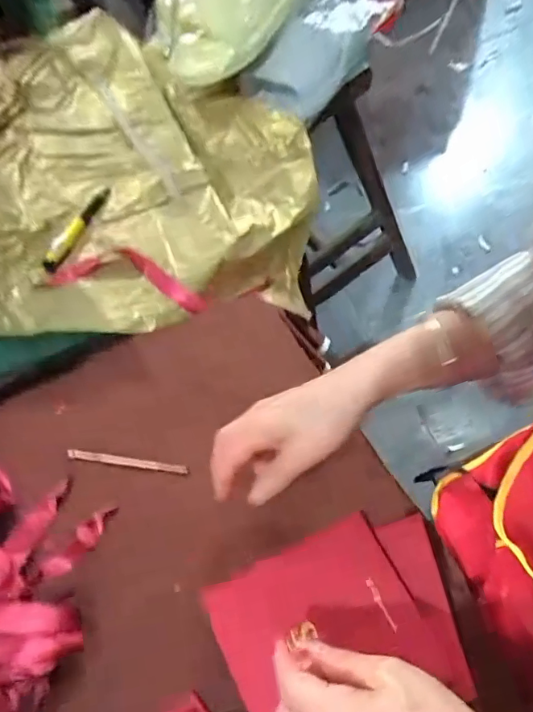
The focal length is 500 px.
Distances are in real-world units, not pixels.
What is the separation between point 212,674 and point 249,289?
426 mm

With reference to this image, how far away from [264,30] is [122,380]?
49.0 cm

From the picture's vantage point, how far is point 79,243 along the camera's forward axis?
25.49 inches

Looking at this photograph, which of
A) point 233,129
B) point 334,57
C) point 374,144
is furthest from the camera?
point 374,144

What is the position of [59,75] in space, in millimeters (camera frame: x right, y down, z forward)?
(-242, -324, 768)

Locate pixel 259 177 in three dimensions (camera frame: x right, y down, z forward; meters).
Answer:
(0.001, -0.211, 0.713)

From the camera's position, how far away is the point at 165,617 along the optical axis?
384 millimetres

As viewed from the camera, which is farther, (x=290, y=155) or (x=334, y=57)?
(x=334, y=57)

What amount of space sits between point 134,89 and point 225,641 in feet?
2.228

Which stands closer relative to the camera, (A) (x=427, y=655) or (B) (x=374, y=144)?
(A) (x=427, y=655)

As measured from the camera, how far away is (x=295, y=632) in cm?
32.2

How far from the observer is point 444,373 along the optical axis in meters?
0.347

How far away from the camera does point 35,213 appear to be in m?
0.664

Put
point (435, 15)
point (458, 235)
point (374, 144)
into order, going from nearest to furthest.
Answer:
point (458, 235) < point (374, 144) < point (435, 15)

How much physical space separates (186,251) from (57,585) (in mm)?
364

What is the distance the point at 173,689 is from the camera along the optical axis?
352mm

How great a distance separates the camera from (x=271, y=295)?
24.75 inches

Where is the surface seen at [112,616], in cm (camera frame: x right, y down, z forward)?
(-12.7, 21.6, 39.4)

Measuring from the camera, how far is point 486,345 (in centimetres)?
34.3

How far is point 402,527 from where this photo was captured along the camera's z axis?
0.369m

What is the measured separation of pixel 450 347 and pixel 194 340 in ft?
0.837

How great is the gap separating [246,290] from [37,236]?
0.231m

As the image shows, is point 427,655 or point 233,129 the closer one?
point 427,655
